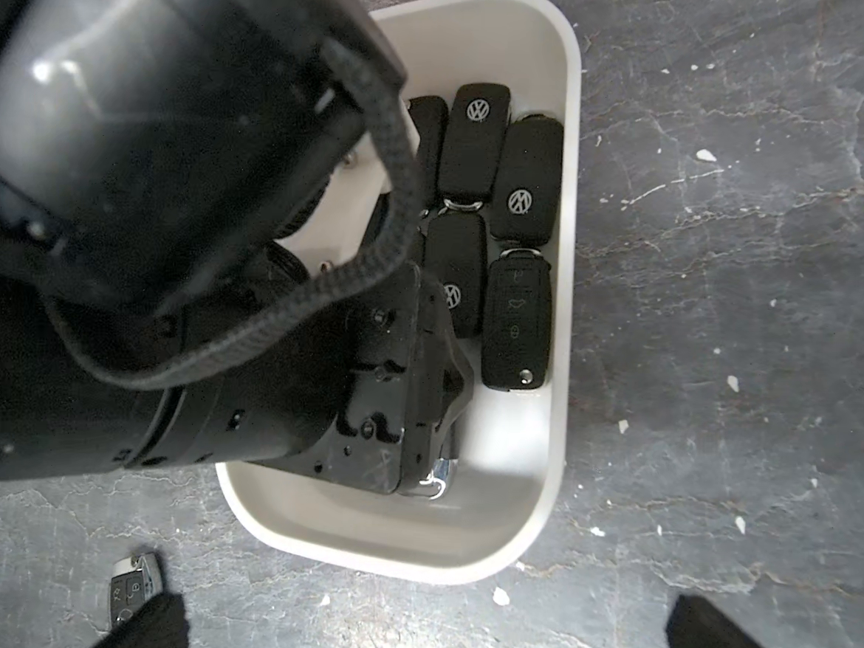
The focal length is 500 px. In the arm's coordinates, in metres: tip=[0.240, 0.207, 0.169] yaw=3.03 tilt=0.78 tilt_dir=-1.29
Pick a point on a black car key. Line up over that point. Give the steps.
Black car key: at (532, 155)
Spot straight below the gripper: (527, 546)
Offset right in the image ≈ 0.002 m
Offset up in the image ≈ 0.172 m
Image right, in the arm's axes = (cos(yaw), sin(yaw)) = (cos(3.03), sin(3.03)) = (-0.994, 0.111)
Image up, in the arm's axes = (-sin(yaw), cos(yaw)) = (-0.111, -0.994)
Move = offset right * image right + offset up * image up = 0.002 * (-0.994, 0.111) + 0.172 * (-0.111, -0.994) = (-0.021, -0.171) m
New position = tip + move = (0.240, 0.207) + (-0.021, -0.171) = (0.219, 0.036) m
Length of the move = sqrt((-0.021)^2 + (-0.171)^2) = 0.172 m
Lined up to begin with (within 0.02 m)? 0.172 >= 0.02, so no
